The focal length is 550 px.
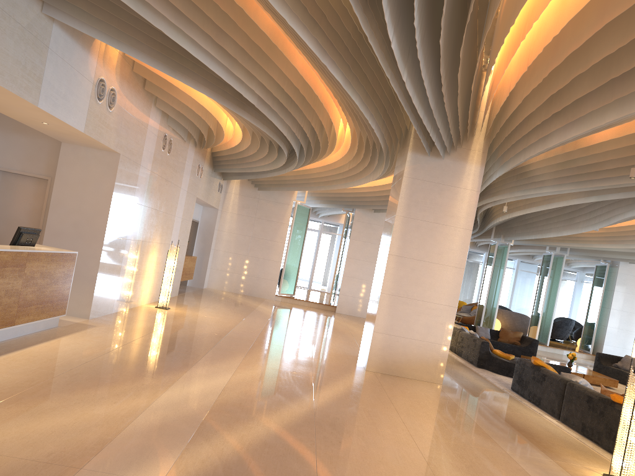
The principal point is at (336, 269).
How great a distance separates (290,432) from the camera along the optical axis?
4.91 m

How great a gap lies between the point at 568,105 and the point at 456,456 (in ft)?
13.2

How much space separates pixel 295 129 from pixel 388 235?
235cm

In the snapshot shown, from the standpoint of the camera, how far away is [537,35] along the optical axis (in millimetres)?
5499

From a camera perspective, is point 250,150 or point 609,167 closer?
point 609,167

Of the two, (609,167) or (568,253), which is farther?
(568,253)

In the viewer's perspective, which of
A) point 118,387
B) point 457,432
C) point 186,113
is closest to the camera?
point 118,387

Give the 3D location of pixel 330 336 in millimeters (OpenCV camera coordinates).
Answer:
(-125, 1457, 12045)

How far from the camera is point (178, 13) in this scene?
5.46 meters

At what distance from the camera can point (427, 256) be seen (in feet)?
28.6

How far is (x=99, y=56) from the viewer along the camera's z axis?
23.3 feet

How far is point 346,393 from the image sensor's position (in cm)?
687

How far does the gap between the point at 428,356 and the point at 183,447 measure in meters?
5.33

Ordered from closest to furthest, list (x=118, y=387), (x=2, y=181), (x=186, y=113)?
(x=118, y=387)
(x=2, y=181)
(x=186, y=113)

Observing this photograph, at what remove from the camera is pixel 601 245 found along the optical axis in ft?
52.0

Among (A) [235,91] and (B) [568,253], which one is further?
(B) [568,253]

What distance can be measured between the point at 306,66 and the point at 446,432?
4954 millimetres

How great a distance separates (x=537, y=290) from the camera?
19736mm

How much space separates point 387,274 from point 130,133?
15.2 feet

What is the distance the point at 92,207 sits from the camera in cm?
845

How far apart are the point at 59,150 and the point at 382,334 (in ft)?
19.1

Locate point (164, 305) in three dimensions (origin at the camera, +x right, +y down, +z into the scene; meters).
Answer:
(-3.71, 0.76, 11.84)

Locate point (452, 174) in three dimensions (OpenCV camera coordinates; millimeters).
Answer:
(1833, -1509, 8705)
